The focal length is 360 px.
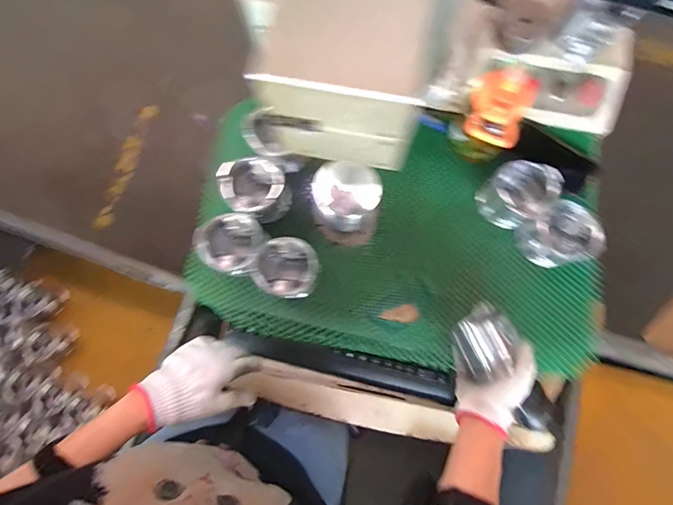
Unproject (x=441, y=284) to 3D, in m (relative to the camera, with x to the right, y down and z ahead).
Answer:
(0.177, 0.054, 0.604)

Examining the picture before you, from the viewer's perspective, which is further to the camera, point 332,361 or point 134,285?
point 134,285

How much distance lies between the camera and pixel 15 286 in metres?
0.996

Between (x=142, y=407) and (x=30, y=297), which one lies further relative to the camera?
(x=30, y=297)

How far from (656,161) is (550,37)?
6.598 ft

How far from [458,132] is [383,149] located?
1.378ft

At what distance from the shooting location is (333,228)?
624 mm

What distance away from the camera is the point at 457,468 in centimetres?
43.3

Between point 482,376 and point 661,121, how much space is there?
2.288 meters

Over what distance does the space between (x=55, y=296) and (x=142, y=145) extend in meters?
0.734

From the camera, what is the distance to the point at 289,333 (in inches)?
23.96

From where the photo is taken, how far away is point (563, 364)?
0.611 meters

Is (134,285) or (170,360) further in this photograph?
(134,285)

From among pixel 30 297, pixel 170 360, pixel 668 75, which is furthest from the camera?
pixel 668 75

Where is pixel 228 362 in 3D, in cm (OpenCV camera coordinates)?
(-14.1, 14.3, 46.7)

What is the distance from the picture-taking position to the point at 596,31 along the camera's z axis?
0.562m

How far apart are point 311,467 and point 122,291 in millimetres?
837

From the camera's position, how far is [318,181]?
0.534 metres

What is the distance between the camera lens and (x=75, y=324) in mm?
1029

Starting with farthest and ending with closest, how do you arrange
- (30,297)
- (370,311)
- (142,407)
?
(30,297), (370,311), (142,407)

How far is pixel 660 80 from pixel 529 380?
223.4 centimetres

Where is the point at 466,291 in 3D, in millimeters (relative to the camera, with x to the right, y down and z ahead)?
(220, 65, 604)

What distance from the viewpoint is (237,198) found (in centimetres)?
56.3
